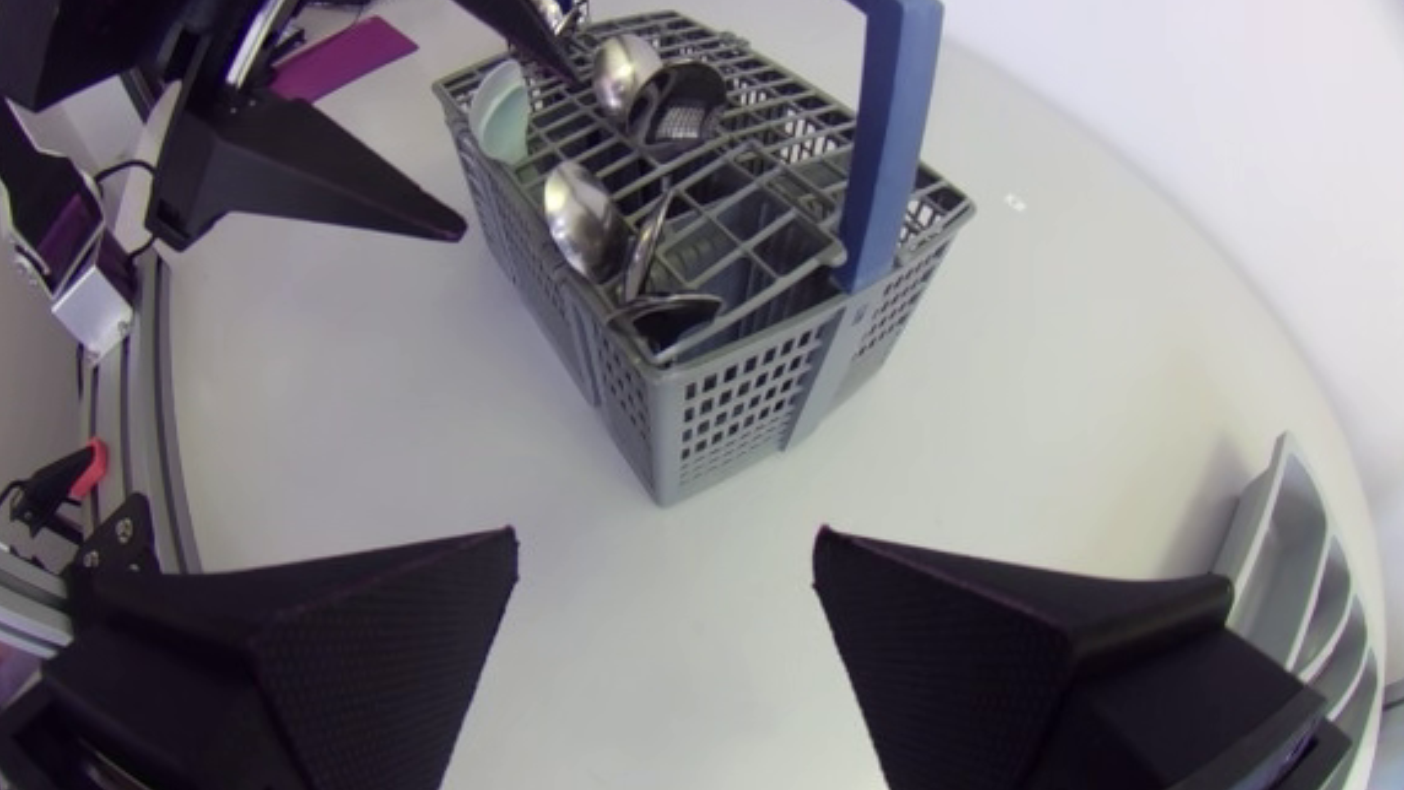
For the blue handle @ (899, 8), the stationary target, which direction must the spoon @ (587, 229) be moved horizontally in the image?
Right.
Is the spoon @ (587, 229) under 0.04m wide? Write 1 for yes and 0 for no.
1
Toward the basket @ (708, 403): does the blue handle @ (899, 8) go closer to the camera or farther from the camera?
Farther.
Tell me if the blue handle @ (899, 8) is up or down from the spoon @ (587, 229) in this photo.
Up.
Should the basket @ (708, 403) go down or up in the frame in order to reach the spoon @ (587, 229)?
Up.
To end up at the blue handle @ (899, 8), does the spoon @ (587, 229) have to move farther from the camera or closer to it?
Closer.
